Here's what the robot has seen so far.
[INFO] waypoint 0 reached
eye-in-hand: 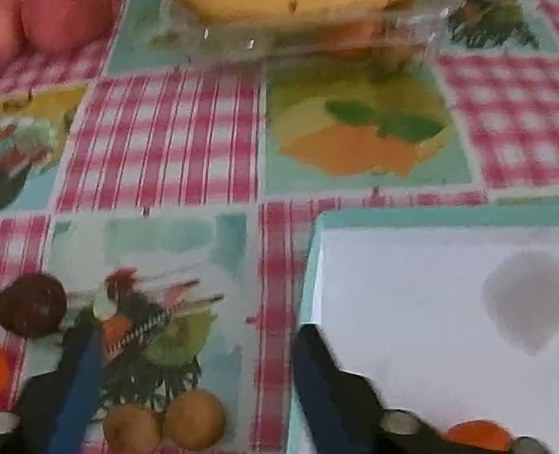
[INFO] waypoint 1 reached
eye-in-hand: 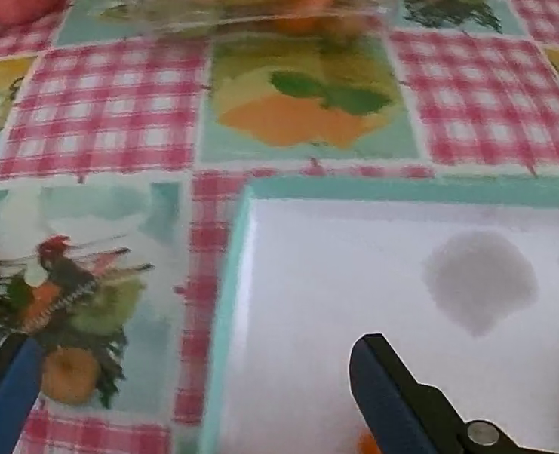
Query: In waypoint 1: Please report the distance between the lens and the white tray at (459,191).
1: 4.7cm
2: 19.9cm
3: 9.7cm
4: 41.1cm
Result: 2
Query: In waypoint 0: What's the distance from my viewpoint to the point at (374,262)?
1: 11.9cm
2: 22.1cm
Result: 2
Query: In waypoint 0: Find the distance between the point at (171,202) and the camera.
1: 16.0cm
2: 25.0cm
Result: 2
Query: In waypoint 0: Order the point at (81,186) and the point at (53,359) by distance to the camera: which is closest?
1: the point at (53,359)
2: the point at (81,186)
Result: 1
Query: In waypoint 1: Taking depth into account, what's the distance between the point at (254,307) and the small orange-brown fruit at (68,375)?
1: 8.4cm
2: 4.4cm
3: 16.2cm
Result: 1
